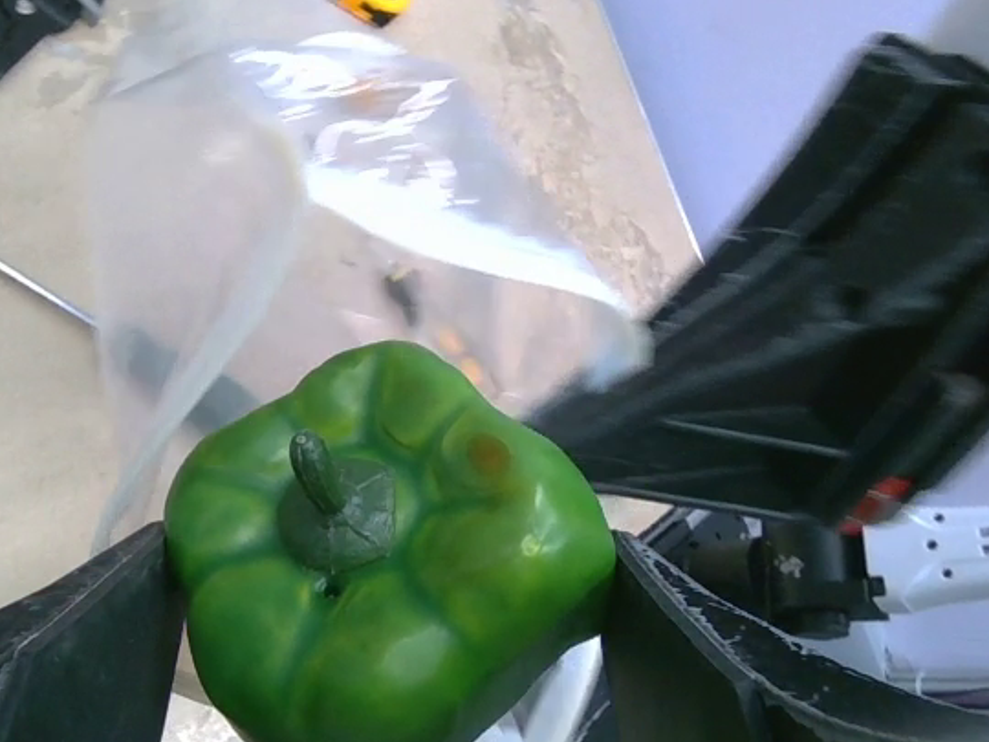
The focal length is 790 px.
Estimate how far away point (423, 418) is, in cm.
13.2
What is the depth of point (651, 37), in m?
0.815
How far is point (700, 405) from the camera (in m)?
0.181
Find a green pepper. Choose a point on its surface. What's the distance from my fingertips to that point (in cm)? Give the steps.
Where the fingertips would meet: pixel (396, 541), depth ≈ 14.8 cm
Green pepper: pixel (389, 543), depth ≈ 12.2 cm
Ahead = object depth - fingertip depth = 12.2 - 14.8 = -2.6 cm
Right of the fingertips ≈ 0.0 cm
Down from the fingertips ≈ -0.4 cm
Distance = sqrt(ahead^2 + right^2 + down^2) = sqrt((-2.6)^2 + 0.0^2 + (-0.4)^2) = 2.6 cm
